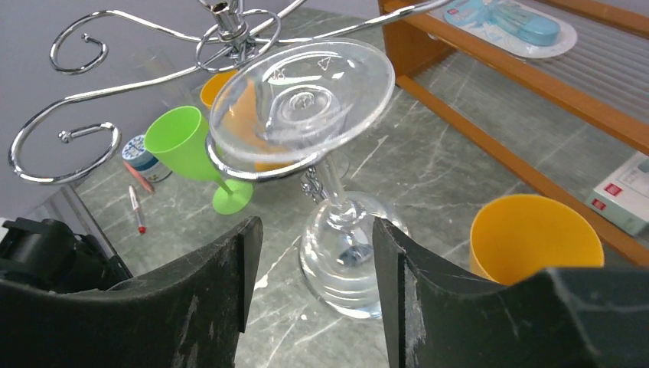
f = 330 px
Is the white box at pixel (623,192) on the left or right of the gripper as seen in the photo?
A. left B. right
B. right
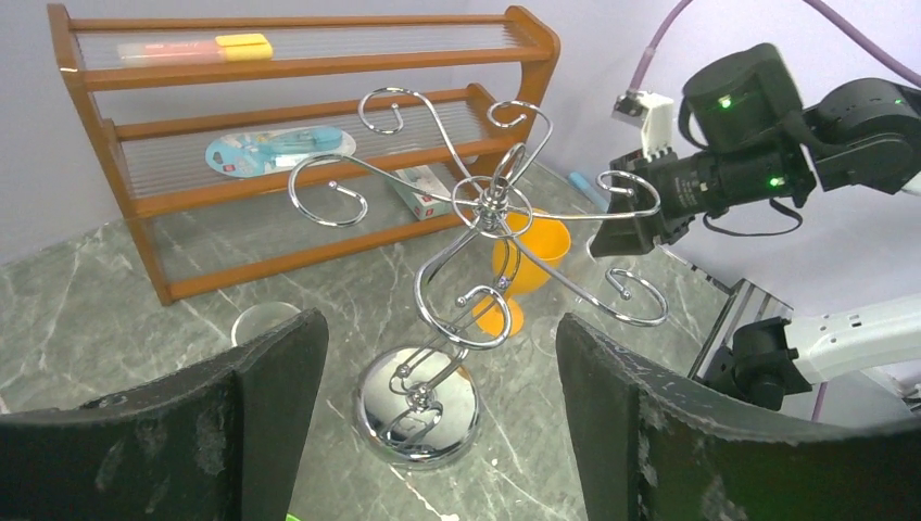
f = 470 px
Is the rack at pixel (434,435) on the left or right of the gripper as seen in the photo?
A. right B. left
B. left
